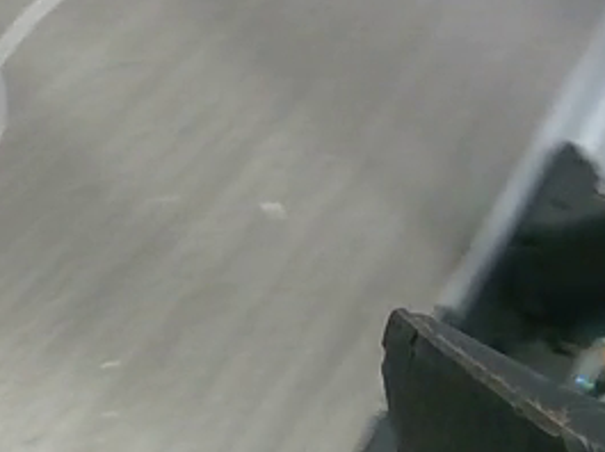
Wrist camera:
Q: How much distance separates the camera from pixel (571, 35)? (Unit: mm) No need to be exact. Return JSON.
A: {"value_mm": 606}
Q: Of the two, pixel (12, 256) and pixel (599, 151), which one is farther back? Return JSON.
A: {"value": "pixel (599, 151)"}
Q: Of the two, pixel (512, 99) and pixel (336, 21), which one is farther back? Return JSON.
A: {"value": "pixel (512, 99)"}
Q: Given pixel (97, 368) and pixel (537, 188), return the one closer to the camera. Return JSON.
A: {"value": "pixel (97, 368)"}
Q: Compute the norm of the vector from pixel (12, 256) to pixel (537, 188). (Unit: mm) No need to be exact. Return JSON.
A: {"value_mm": 312}
